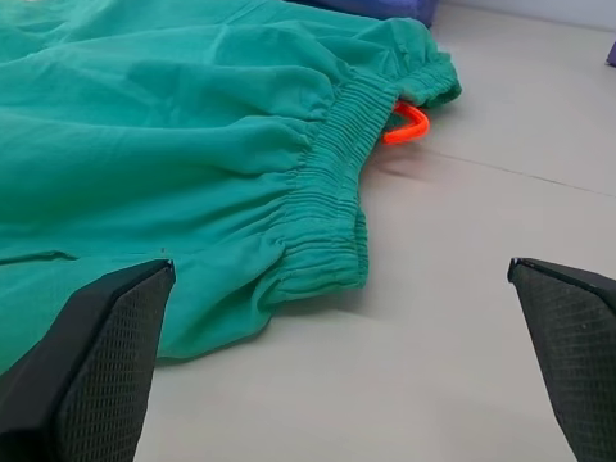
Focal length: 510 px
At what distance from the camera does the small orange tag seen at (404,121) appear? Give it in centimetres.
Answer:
Approx. 27.8 centimetres.
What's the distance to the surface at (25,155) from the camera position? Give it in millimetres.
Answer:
Approx. 176 millimetres.
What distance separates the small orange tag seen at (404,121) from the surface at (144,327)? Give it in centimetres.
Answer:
Approx. 22.2 centimetres.
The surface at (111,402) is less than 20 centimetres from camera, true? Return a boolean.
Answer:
True
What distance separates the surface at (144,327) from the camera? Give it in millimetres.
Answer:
Approx. 85 millimetres.
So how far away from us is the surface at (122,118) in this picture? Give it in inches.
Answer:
Approx. 8.8 inches.
